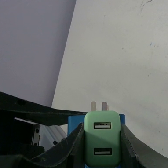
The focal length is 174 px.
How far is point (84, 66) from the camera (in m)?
0.52
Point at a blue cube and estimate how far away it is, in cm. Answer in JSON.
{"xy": [75, 121], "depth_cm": 17.6}
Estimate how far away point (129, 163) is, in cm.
3.3
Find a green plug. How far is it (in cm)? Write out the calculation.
Location: (102, 138)
Opposite edges: (102, 111), (102, 167)
Apparent size = 167 - 111 = 56 px
Real size: about 4.0 cm
Depth = focal length * real size / apparent size = 174 * 4.0 / 56 = 12.4 cm
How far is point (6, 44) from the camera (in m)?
0.54
